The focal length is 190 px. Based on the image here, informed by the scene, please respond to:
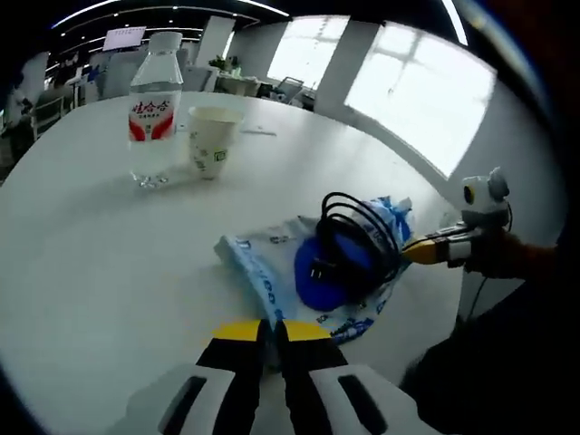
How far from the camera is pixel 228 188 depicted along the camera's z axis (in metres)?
0.233

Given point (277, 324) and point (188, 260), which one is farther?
point (188, 260)

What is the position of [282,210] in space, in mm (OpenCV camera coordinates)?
(-1, -23, 233)

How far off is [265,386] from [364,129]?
9.064 ft

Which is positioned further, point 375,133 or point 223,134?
point 375,133

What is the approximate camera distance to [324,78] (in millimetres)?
2287

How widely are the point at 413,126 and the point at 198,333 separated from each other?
8.485 ft

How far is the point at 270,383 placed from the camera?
10.5cm

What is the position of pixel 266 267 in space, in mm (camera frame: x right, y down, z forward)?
(-13, 29, 146)

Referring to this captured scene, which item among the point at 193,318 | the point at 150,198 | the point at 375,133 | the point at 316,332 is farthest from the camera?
the point at 375,133

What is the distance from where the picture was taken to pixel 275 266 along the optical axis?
0.152m

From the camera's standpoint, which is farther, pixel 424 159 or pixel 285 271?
pixel 424 159

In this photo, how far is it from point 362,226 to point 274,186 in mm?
130

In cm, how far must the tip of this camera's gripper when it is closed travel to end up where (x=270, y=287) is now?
1.3

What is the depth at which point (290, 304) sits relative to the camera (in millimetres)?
136

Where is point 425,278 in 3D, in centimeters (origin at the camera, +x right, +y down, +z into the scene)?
(22.3, 7.7, 23.3)

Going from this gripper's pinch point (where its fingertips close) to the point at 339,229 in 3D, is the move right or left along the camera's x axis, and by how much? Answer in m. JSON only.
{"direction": "right", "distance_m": 0.068}

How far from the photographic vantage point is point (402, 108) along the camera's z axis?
5.486 ft

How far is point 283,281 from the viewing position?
148 millimetres

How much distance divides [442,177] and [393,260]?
214.0cm

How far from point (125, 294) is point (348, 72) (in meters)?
3.156

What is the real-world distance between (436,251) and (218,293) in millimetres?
227

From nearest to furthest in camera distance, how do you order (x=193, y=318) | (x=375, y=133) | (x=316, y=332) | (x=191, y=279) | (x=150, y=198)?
(x=316, y=332) → (x=193, y=318) → (x=191, y=279) → (x=150, y=198) → (x=375, y=133)

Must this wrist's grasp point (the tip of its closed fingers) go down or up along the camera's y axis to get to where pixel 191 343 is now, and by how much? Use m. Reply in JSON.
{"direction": "down", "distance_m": 0.032}

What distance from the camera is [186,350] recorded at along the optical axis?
10.5cm

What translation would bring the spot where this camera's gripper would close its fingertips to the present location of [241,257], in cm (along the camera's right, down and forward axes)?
(-2.8, -3.0, 1.3)

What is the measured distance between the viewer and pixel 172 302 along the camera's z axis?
0.125 meters
